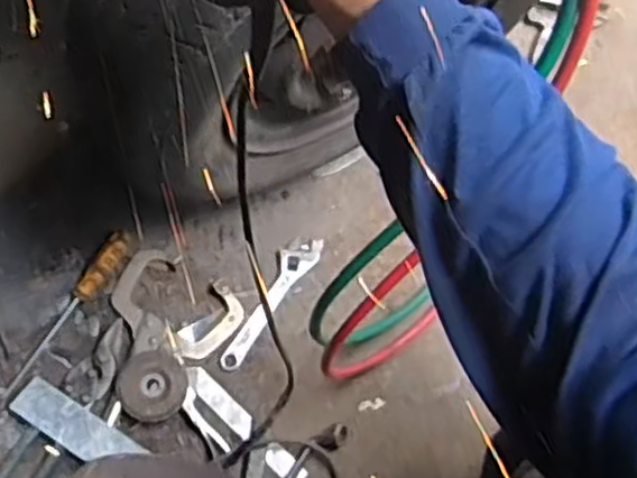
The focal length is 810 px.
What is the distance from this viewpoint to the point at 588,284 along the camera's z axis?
366 mm

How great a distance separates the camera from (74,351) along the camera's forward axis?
0.977m

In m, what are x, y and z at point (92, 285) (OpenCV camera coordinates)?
(-0.284, 0.058, 1.005)

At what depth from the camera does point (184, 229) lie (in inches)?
41.30

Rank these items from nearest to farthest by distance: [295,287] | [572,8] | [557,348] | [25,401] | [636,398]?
[636,398] → [557,348] → [572,8] → [25,401] → [295,287]

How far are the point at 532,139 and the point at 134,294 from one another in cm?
73.3

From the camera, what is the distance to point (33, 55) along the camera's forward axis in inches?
45.10

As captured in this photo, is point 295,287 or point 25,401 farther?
point 295,287

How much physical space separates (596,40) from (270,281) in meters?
0.626

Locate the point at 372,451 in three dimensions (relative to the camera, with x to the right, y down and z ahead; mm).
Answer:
(66, 257, 976)

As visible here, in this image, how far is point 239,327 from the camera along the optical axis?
1005 millimetres

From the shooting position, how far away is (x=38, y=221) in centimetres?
102.6

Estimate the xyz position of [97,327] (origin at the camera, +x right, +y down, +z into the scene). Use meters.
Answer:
(-0.275, 0.109, 0.995)

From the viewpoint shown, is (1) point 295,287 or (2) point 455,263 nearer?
(2) point 455,263

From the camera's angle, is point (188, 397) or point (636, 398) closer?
point (636, 398)

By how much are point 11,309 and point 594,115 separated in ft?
2.762

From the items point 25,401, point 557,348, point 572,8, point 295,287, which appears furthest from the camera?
point 295,287

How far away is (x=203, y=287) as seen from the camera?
102.8 centimetres

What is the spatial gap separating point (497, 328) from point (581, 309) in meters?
0.043

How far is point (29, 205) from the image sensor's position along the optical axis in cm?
102.6

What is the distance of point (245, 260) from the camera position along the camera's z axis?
1031 millimetres

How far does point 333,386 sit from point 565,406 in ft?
2.146

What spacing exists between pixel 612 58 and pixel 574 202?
954 mm
